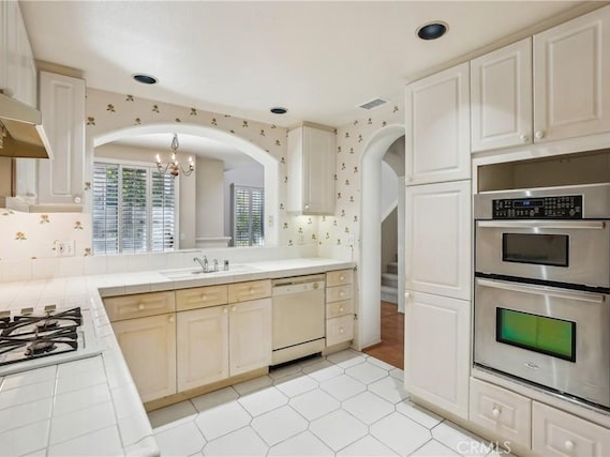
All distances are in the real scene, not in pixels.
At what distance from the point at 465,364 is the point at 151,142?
5.10 metres

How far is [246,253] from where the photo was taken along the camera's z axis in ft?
10.9

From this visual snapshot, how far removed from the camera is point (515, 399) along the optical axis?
173 cm

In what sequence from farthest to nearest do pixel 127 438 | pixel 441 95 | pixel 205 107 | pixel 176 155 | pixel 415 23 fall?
pixel 176 155 → pixel 205 107 → pixel 441 95 → pixel 415 23 → pixel 127 438

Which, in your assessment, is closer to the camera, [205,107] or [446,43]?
[446,43]

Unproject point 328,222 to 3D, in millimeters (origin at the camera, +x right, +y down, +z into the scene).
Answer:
(269, -71, 3667)

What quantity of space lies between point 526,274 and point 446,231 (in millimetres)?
505

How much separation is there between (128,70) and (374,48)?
5.31 ft

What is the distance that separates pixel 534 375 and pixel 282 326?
1.84 meters

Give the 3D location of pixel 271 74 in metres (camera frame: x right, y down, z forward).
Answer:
(-0.23, -1.08, 2.32)

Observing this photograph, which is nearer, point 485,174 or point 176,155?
point 485,174

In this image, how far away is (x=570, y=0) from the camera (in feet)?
4.84

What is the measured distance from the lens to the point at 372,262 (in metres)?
3.44

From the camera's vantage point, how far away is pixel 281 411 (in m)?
2.28

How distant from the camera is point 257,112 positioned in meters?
3.11

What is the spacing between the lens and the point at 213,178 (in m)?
6.31

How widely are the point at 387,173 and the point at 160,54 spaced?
13.2 ft

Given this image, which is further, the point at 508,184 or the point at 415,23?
the point at 508,184

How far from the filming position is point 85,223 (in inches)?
102

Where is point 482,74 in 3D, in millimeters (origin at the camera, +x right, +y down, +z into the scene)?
(1039, -899, 1878)

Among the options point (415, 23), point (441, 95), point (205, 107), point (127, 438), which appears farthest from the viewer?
point (205, 107)

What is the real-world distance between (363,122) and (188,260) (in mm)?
2116

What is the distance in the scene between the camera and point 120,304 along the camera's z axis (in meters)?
2.15
